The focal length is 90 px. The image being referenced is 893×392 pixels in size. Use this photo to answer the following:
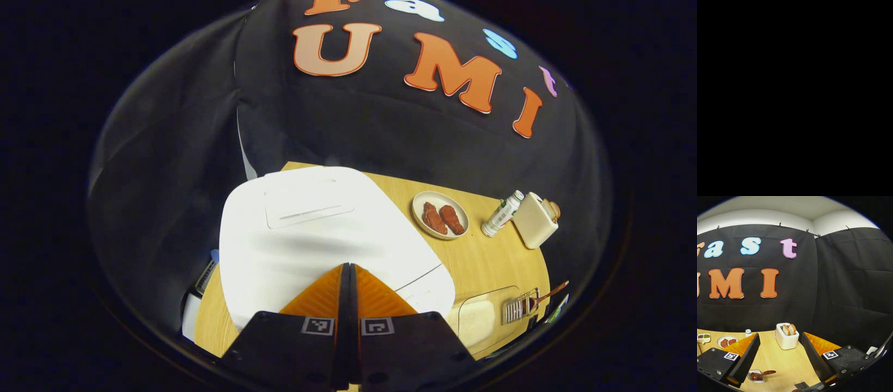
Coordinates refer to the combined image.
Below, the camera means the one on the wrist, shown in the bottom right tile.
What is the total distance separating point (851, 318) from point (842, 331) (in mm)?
162

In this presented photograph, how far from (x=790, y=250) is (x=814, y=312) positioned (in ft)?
2.577

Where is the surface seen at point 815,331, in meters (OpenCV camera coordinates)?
(0.253, 0.478, 0.899)

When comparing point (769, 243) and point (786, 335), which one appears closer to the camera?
point (786, 335)

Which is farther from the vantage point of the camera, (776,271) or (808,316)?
(808,316)

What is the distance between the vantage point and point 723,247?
1.534 ft

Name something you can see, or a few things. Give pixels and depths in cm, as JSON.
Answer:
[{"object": "toaster", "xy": [786, 337], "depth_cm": 47.2}]

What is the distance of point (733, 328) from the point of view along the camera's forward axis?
0.655m

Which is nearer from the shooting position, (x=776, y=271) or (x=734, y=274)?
(x=734, y=274)

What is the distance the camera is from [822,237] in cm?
84.0

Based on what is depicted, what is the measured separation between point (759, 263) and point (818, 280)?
642mm

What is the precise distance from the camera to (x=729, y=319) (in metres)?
0.627

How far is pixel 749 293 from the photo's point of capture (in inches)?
26.68

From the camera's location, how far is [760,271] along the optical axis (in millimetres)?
682

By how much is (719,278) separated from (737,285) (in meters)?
0.197

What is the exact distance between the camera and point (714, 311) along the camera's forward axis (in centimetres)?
54.2

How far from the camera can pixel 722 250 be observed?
469mm

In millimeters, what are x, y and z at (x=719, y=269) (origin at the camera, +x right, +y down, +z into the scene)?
(-629, -246, 506)
